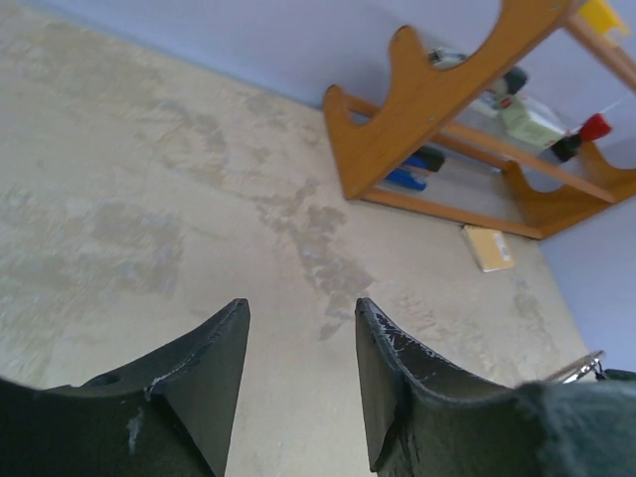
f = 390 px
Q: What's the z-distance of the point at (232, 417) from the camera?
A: 4.7 inches
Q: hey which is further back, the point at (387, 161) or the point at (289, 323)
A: the point at (387, 161)
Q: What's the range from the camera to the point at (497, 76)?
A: 13.6 inches
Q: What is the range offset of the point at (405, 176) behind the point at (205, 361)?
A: 19.3 inches
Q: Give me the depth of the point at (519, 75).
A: 18.5 inches
